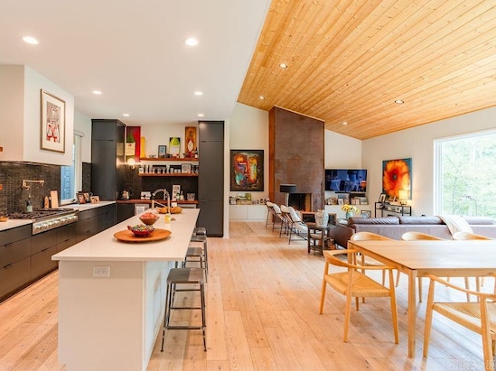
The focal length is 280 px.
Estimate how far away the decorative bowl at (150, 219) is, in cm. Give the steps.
Endpoints: (139, 218), (159, 218)
True size ≈ 19.4 cm
Apparent size = 159 - 139 = 20 px
Depth = focal length · true size / apparent size = 280 · 19.4 / 20 = 271.6 cm
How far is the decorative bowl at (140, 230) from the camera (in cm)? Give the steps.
Endpoints: (128, 229), (154, 229)
True size ≈ 22.1 cm
Apparent size = 154 - 128 = 26 px
Depth = focal length · true size / apparent size = 280 · 22.1 / 26 = 238.0 cm
